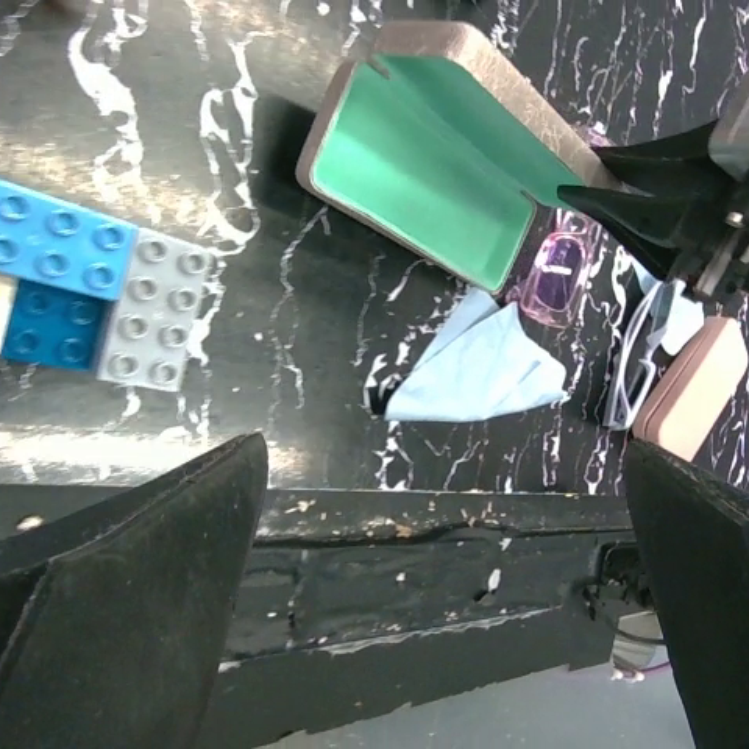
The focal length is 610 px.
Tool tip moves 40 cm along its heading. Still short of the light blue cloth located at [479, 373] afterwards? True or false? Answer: False.
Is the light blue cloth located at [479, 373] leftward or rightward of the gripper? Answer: Right.
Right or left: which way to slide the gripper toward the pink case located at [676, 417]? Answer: Right.
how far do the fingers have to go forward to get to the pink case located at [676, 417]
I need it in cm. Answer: Roughly 24.1 cm.
